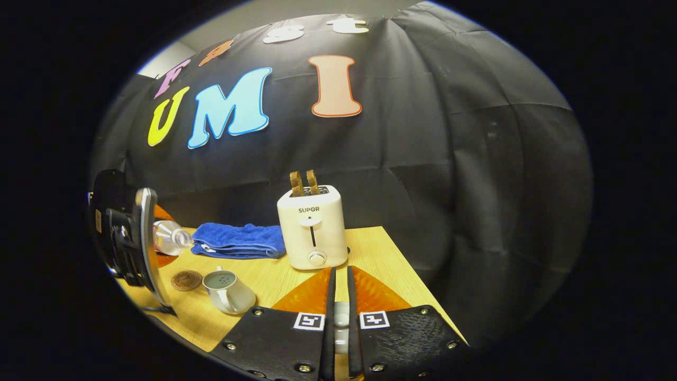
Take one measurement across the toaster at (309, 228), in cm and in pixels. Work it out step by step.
True size ~ 11.9 cm
Edges: (282, 233), (344, 222)
Apparent size = sqrt((344 - 282)**2 + (233 - 222)**2) = 63 px
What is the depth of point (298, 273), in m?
0.30
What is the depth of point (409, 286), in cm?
22.6
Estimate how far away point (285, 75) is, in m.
0.43
